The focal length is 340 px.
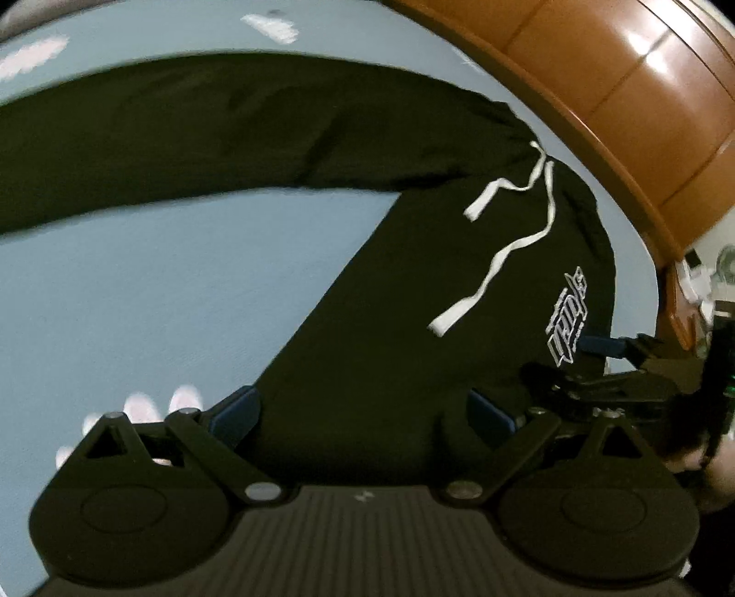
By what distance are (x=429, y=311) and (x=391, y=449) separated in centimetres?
9.8

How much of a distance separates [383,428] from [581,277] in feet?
1.077

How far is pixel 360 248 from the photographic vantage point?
242mm

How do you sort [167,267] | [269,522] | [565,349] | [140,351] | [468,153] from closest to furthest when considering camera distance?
[269,522], [140,351], [167,267], [565,349], [468,153]

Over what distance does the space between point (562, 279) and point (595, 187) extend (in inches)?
16.58

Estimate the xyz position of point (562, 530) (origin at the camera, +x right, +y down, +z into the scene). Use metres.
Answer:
(0.035, 0.039, 0.043)

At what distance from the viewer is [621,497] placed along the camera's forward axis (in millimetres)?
47

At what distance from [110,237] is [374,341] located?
18.4cm

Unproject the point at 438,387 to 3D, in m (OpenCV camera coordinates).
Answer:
(0.048, 0.050, 0.212)

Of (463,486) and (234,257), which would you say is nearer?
(463,486)

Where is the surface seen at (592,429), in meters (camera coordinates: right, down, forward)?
(0.068, 0.035, 0.081)

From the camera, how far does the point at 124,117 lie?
0.205 m

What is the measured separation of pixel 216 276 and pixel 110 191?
4.26 inches

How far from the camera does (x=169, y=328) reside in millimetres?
168

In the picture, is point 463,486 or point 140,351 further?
point 140,351

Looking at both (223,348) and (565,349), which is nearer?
(223,348)

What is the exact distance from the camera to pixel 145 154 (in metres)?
0.201

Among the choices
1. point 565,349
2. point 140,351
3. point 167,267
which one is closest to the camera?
point 140,351

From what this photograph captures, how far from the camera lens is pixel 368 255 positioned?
0.231 meters

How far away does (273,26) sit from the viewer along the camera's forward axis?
38.5 cm

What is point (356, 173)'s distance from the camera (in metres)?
0.268

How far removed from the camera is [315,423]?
0.563 ft

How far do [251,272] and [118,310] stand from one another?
86 millimetres
